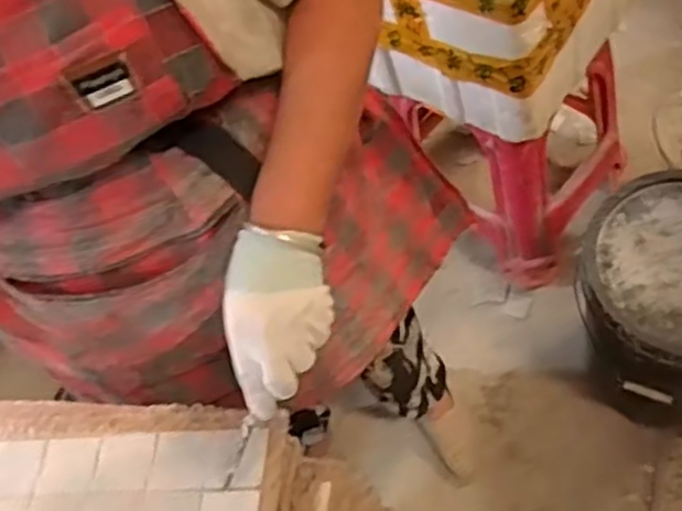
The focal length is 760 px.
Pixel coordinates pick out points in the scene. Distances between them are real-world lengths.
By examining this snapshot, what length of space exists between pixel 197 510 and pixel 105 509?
80mm

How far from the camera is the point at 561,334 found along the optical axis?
1492 mm

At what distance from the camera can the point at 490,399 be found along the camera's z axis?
146.7cm

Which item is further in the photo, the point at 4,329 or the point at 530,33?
the point at 530,33

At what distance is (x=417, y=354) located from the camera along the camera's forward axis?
125.5cm

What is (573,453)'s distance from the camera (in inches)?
53.78

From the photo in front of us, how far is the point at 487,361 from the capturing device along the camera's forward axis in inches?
60.59

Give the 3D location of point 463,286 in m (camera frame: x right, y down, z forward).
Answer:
(0.266, 0.064, 1.610)

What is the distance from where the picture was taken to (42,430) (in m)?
0.758

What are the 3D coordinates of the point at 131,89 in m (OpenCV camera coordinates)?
(-0.140, -0.117, 0.552)

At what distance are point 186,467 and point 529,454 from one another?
84.9 centimetres

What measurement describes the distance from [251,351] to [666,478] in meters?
1.013

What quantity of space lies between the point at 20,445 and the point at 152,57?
1.305 ft

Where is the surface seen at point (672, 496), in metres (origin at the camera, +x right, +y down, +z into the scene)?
(0.590, 0.426, 1.309)

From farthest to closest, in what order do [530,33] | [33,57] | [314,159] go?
[530,33], [314,159], [33,57]

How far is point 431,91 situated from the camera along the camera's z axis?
115.0 centimetres

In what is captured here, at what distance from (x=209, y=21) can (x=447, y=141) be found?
4.229 ft

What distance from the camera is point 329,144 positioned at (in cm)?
62.7

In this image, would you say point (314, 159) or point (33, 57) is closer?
point (33, 57)

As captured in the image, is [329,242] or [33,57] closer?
[33,57]

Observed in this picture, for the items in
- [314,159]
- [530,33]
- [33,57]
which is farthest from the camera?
[530,33]

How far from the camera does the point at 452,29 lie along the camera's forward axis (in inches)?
38.46

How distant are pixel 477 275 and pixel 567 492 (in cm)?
46.9
